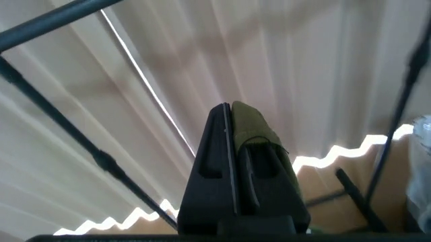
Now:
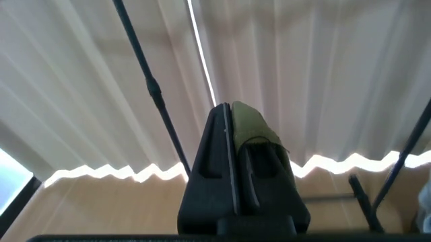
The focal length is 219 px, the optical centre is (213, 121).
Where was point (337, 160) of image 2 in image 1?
[320, 157]
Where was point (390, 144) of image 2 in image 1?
[364, 129]
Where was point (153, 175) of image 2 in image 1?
[140, 217]
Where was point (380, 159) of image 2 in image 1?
[359, 146]
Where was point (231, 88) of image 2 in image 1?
[197, 118]
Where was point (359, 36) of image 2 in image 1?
[314, 41]
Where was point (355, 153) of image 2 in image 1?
[334, 145]
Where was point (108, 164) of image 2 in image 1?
[88, 220]
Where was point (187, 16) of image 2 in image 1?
[127, 60]
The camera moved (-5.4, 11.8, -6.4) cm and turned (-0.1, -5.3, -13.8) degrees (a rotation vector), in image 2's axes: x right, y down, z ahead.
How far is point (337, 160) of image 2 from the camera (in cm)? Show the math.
Same point in image 1: (320, 157)
Lens distortion: small
With the camera's turn undone = (320, 157) rotated by (0.1, 5.3, 13.8) degrees = (334, 187)
Shift in y = 187 - 160 = 27 px
Pixels from centre = 187 - 121 = 66 px
Depth = (focal length · move down - pixels from centre · move ahead) / shift = (219 · 11.8 - 66 · (-6.4)) / 27 = (2584.2 - (-422.4)) / 27 = 3006.6 / 27 = 111.4 cm
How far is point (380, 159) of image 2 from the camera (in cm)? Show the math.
Same point in image 1: (359, 146)
Lens distortion: small
With the camera's turn undone = (359, 146) rotated by (0.1, 5.3, 13.8) degrees = (379, 186)
Shift in y = 186 - 159 = 27 px
Pixels from centre = 186 - 121 = 65 px
Depth = (focal length · move down - pixels from centre · move ahead) / shift = (219 · 11.8 - 65 · (-6.4)) / 27 = (2584.2 - (-416)) / 27 = 3000.2 / 27 = 111.1 cm
